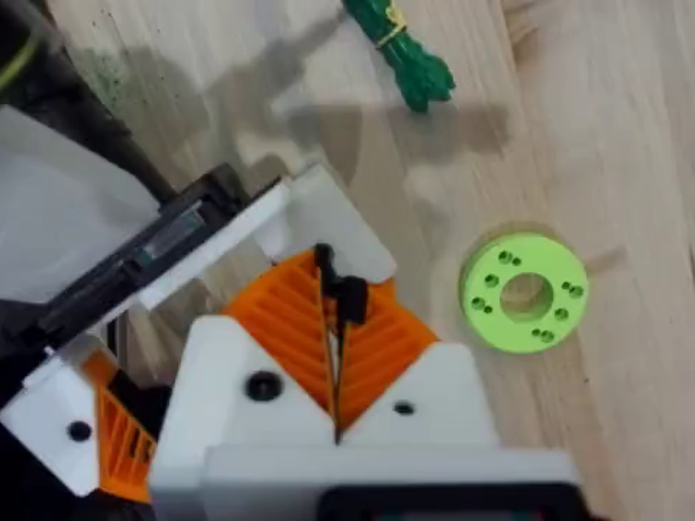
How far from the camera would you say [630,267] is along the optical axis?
15.63 inches

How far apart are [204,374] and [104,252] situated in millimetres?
77

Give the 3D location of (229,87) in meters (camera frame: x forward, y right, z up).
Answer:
(0.360, -0.081, 0.119)

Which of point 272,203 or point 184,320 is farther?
point 184,320

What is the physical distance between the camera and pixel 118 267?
0.191m

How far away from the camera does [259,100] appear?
36.3 centimetres

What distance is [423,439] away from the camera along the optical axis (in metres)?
0.121

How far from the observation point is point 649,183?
0.381 m

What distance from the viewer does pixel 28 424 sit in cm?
22.0

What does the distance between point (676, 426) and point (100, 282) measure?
442 mm

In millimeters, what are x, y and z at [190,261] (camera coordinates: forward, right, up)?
(194, -58, 0)

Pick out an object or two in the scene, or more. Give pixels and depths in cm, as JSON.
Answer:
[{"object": "thin black screw", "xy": [330, 290], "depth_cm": 18.4}, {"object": "dark-green vegetable", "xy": [400, 44], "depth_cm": 33.5}]

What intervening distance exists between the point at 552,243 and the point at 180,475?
1.050 ft

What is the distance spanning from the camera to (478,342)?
1.347ft

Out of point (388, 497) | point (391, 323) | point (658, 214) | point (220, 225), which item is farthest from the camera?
point (658, 214)

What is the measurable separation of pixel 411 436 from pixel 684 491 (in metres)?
0.442

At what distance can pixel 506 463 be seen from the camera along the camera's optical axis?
0.110 meters

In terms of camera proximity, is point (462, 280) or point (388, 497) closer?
point (388, 497)
